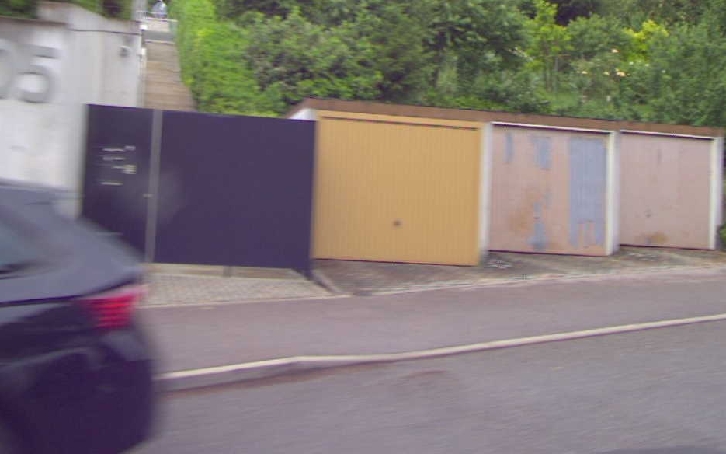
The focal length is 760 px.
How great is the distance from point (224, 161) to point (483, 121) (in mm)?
4357

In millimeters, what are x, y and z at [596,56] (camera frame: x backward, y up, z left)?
(-28466, 5966, -8328)

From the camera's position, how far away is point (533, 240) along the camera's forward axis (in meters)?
14.0

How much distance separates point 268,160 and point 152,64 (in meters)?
17.8

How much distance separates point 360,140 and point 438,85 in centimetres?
1902

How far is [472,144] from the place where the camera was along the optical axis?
40.3 feet

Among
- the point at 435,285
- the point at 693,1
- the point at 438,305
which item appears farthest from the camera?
the point at 693,1

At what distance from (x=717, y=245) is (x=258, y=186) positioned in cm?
996

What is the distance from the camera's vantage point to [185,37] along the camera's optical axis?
22.5m

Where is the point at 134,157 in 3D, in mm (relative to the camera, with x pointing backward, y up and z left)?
(-9838, 873, 3040)

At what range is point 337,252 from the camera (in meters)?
11.7

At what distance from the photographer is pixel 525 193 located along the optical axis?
45.7 feet

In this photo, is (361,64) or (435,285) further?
(361,64)

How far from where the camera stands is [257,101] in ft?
53.9

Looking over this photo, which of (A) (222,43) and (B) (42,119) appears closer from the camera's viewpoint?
(B) (42,119)

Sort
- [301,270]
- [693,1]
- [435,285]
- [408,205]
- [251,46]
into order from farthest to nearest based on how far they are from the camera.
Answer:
[693,1] > [251,46] > [408,205] > [301,270] > [435,285]

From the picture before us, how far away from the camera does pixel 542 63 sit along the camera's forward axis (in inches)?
1399

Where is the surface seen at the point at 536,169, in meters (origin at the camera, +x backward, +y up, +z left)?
(-13.98, 1.00, -3.02)

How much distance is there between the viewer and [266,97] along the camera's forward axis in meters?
16.6

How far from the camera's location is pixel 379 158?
38.9ft

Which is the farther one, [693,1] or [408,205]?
[693,1]

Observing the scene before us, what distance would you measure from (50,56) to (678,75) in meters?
19.7

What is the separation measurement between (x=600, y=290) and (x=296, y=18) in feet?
37.6
